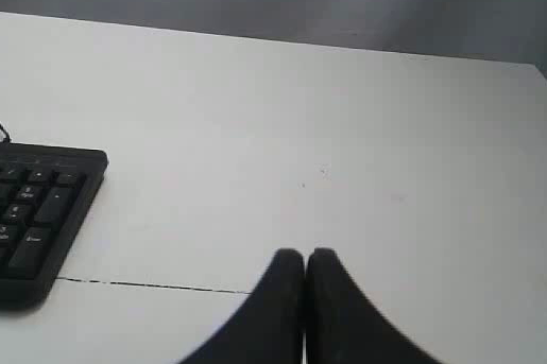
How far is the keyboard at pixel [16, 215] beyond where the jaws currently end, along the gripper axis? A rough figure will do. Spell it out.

Twenty-one centimetres

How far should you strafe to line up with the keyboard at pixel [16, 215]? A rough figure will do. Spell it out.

Left eighteen centimetres

